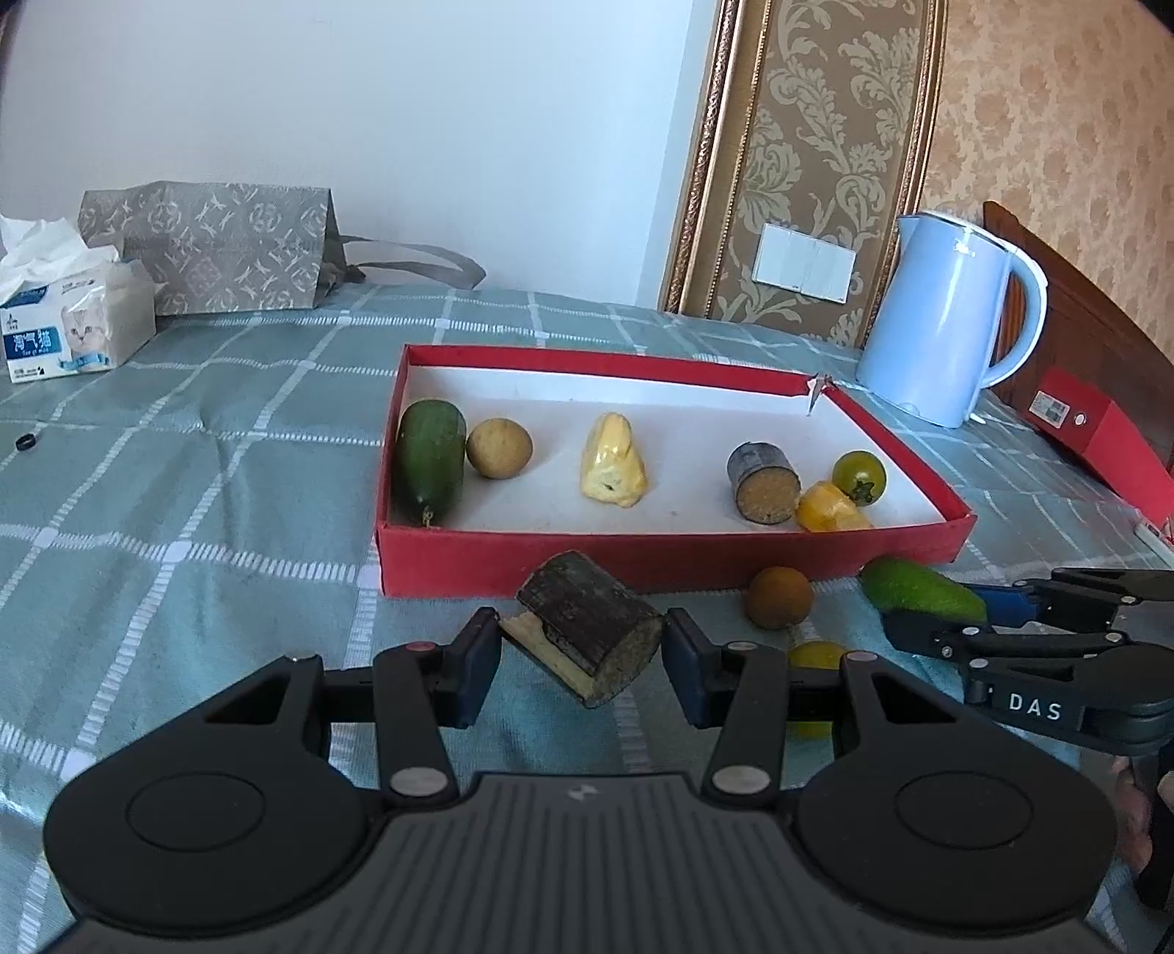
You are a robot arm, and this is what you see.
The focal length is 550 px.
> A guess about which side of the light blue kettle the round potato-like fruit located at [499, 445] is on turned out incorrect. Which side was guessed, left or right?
Right.
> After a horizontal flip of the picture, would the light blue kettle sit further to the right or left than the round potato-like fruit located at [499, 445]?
Left.
